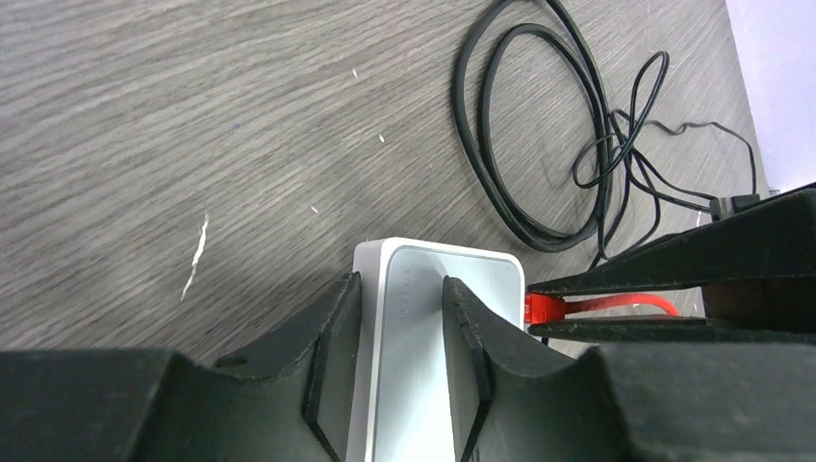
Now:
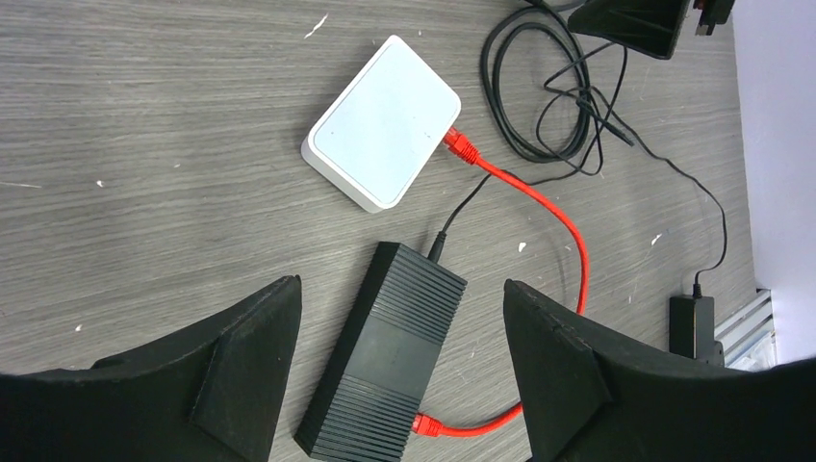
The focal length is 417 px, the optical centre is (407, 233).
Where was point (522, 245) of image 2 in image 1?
hidden
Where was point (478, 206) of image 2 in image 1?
hidden
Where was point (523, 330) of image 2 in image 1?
on the gripper
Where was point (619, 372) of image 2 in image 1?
on the gripper
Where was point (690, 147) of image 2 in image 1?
[700, 81]
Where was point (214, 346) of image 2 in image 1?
on the gripper
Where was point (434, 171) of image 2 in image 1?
hidden
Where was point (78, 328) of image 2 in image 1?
out of view
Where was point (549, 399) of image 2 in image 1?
on the gripper
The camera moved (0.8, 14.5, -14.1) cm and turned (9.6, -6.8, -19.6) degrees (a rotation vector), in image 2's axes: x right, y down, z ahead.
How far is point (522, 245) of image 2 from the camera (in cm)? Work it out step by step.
In image 1: hidden, so can't triangulate
Depth: about 37.2 cm
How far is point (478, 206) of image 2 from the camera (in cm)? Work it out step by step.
In image 1: hidden, so can't triangulate
Depth: about 34.5 cm
